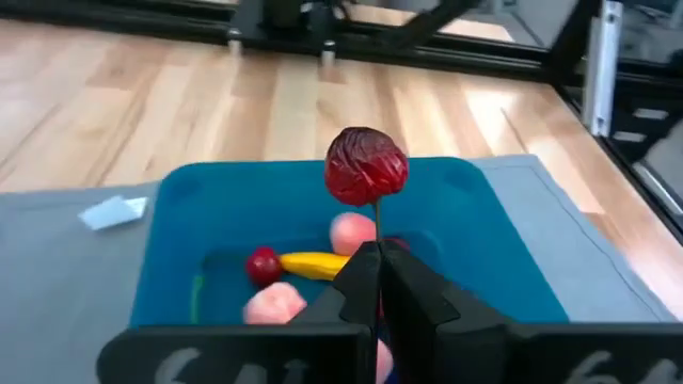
Q: How wide do my fingers need to spread to hold the small pale scrap at (113,214)?
A: To grasp the small pale scrap at (113,214), the gripper must open about 19 millimetres.
Q: I'd like to know the distance between the tupperware at (192,229) and the dark red toy fruit at (365,164).
A: In the real scene, the tupperware at (192,229) and the dark red toy fruit at (365,164) are separated by 138 millimetres, point to point.
Q: which one is more distant the dark red toy fruit at (365,164) or the small pale scrap at (113,214)
A: Of the dark red toy fruit at (365,164) and the small pale scrap at (113,214), the one farther from the camera is the small pale scrap.
